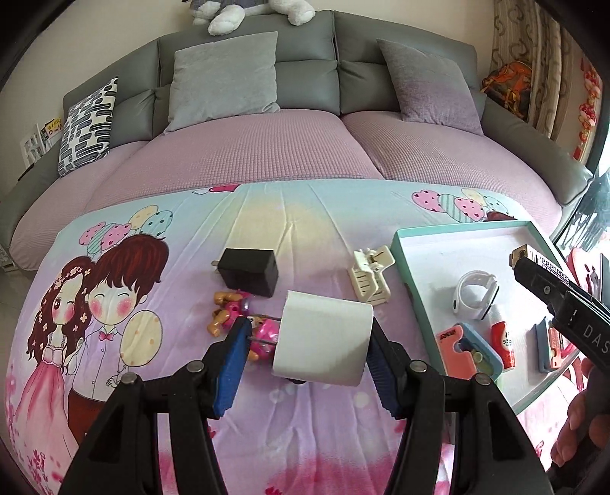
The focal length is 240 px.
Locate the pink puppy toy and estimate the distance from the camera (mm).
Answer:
(233, 308), 199 mm

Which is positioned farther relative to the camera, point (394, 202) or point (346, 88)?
point (346, 88)

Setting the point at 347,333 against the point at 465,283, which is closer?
the point at 347,333

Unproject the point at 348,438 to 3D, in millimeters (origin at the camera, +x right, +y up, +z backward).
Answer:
(35, -139, -144)

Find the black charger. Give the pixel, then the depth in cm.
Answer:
[250,272], 20.5 cm

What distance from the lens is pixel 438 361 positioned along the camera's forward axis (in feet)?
0.53

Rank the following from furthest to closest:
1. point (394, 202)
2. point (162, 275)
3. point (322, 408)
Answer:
point (394, 202)
point (162, 275)
point (322, 408)

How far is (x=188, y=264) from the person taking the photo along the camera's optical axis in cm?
25.3

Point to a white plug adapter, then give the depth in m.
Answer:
(324,339), 0.096 m

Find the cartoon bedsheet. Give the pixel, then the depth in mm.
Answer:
(305, 213), 305 mm

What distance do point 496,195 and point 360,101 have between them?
0.64 meters

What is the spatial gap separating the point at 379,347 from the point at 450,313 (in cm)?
17.3

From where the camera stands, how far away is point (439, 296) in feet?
0.72

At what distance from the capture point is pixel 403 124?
1.972ft

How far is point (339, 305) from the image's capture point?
10.4 centimetres

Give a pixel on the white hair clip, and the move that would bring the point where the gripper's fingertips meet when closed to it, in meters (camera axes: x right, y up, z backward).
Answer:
[372,274], offset (0.061, 0.024, -0.072)

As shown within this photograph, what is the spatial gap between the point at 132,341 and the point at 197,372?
0.20m

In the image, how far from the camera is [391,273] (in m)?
0.24

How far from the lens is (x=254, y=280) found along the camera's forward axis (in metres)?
0.21

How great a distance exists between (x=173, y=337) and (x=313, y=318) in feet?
0.57

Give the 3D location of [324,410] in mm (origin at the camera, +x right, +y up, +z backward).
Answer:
(17, -119, -161)

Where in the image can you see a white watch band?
[475,295]

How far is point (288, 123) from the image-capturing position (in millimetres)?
567
